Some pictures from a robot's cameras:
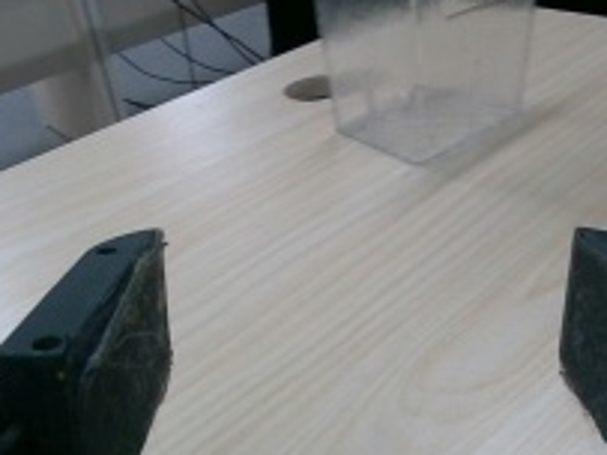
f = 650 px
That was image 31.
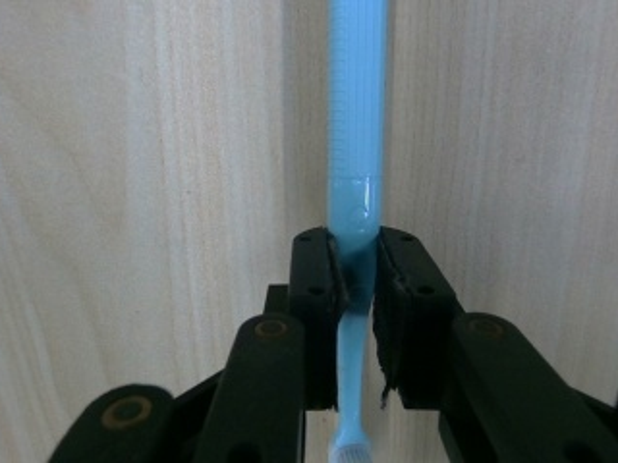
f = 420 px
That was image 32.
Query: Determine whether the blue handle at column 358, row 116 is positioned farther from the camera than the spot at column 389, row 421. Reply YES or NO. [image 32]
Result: NO
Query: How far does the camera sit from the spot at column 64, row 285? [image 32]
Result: about 12.7 cm
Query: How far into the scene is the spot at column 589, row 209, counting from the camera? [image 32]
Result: about 12.0 cm
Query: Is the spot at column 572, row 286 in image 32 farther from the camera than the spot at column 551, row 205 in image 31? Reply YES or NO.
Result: NO
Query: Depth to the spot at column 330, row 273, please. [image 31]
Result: about 30.9 cm
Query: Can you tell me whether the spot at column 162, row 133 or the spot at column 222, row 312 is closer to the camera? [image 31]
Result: the spot at column 222, row 312
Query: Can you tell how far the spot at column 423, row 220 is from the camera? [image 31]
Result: about 33.8 cm
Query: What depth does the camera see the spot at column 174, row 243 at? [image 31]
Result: about 34.5 cm
